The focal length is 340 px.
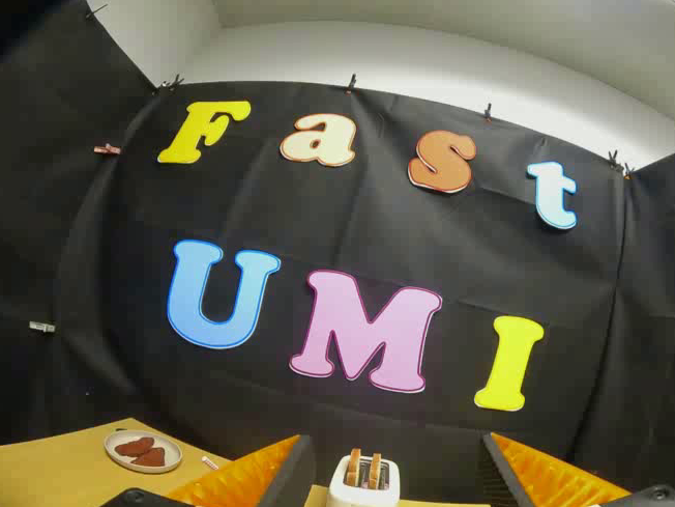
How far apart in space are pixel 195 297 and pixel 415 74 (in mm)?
1342

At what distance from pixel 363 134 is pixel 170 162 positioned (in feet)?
2.242

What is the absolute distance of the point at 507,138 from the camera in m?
1.030

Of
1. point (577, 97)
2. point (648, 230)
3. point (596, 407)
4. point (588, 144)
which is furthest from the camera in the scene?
point (577, 97)

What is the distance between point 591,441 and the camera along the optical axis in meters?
0.610

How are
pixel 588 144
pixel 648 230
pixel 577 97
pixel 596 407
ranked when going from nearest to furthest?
pixel 596 407, pixel 648 230, pixel 588 144, pixel 577 97

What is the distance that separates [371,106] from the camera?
110.6 cm

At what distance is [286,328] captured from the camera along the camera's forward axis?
0.843 metres

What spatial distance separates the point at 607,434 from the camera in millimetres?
582

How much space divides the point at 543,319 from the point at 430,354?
340mm

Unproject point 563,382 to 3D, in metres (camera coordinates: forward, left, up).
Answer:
(0.717, -0.615, -0.394)

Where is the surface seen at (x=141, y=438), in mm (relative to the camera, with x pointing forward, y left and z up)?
(675, 570, -522)

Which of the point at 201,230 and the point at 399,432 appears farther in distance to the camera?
the point at 201,230

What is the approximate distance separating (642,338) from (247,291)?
1.134m

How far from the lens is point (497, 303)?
2.673 ft

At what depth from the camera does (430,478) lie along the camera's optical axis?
2.209 feet

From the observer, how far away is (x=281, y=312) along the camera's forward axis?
33.76 inches

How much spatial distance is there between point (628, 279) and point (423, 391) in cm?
77.2

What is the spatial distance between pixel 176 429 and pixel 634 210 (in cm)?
172.7

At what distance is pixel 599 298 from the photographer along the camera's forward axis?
30.98 inches

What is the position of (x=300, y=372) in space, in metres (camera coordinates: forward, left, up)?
(0.801, 0.101, -0.336)

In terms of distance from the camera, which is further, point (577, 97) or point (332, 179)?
point (577, 97)

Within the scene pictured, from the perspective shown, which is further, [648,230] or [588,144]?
[588,144]
